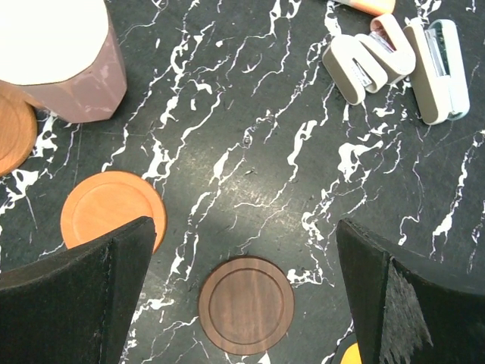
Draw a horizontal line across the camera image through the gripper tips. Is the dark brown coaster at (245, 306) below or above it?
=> below
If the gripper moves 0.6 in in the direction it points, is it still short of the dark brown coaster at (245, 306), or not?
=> yep
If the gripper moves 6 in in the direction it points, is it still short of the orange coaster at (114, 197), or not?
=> nope
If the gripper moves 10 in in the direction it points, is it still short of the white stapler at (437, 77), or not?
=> nope
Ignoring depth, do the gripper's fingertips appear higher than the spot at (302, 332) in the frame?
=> yep
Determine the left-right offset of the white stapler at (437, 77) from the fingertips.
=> 18.8 cm right
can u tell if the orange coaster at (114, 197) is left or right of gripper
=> left
